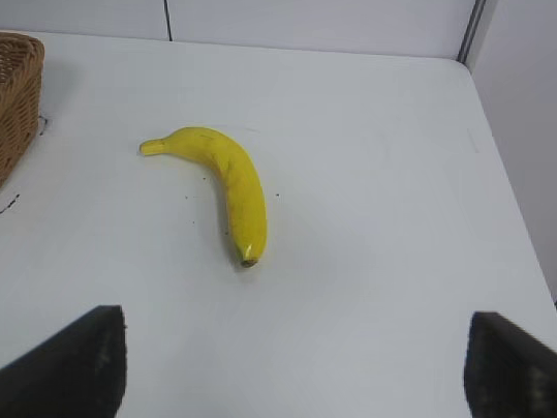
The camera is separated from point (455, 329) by 40.7 centimeters.
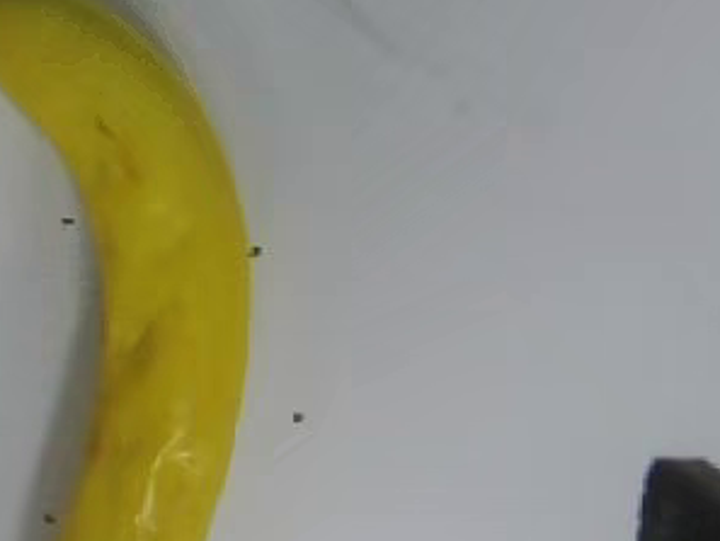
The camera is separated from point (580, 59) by 32.6 centimeters.
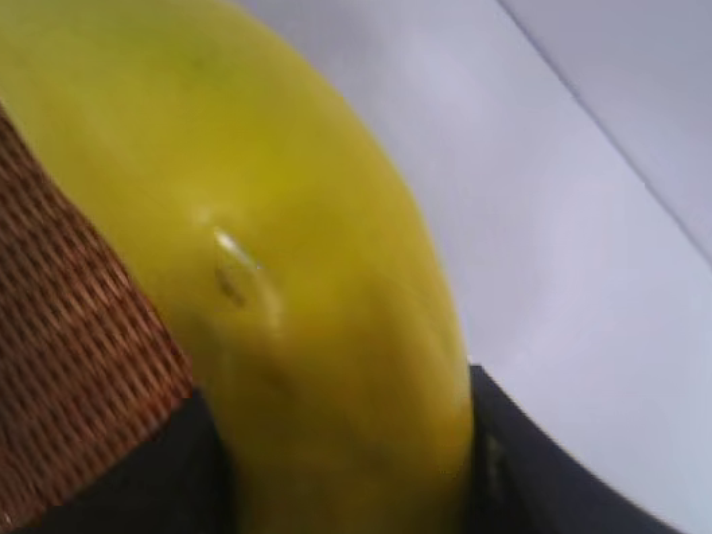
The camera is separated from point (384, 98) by 34.3 centimeters.
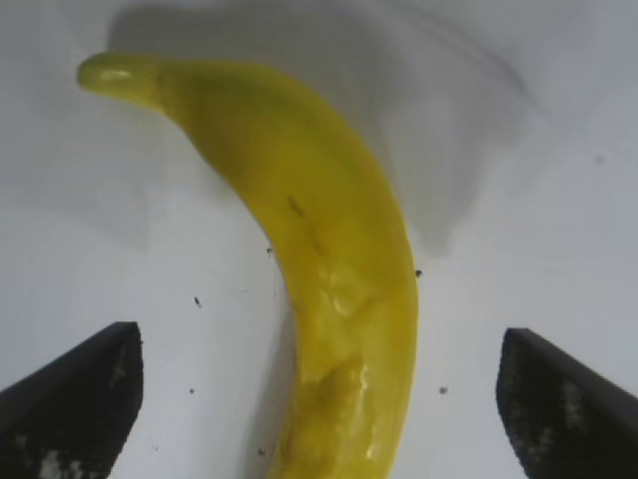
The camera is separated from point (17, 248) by 16.9 centimeters.
